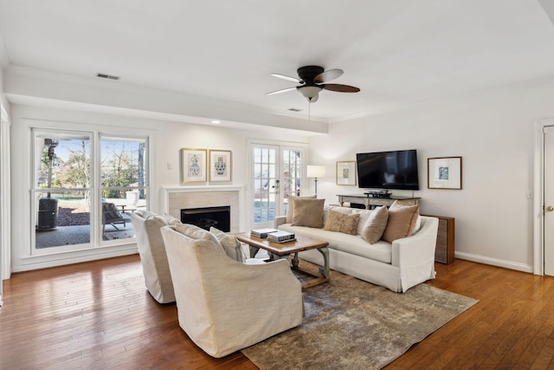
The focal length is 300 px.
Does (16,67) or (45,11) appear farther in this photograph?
(16,67)

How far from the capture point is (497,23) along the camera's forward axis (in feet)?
8.18

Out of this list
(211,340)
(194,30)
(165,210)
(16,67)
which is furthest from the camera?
(165,210)

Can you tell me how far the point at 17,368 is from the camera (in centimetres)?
210

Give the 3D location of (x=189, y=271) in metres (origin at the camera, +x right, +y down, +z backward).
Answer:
(-0.64, 0.63, -2.20)

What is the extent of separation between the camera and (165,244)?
2.50 metres

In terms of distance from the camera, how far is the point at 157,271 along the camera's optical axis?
9.91ft

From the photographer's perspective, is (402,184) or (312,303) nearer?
(312,303)

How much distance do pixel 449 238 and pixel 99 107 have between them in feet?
17.4

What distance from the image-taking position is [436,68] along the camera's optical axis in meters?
3.54

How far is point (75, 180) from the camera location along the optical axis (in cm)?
457

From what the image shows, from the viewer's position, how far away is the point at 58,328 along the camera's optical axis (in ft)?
8.64

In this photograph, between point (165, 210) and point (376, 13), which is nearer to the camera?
point (376, 13)

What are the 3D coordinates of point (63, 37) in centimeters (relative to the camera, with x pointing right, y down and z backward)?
(-195, -134, -277)

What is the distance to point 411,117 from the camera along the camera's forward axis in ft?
17.4

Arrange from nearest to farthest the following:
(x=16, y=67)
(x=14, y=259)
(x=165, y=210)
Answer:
(x=16, y=67)
(x=14, y=259)
(x=165, y=210)

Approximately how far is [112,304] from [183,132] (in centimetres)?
319

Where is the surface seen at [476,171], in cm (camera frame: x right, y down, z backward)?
(297, -21, -452)

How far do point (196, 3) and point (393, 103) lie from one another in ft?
13.0

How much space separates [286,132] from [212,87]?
247cm

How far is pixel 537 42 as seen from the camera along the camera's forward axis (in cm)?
283

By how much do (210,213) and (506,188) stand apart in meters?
4.76

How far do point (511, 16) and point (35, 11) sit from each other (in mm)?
3677
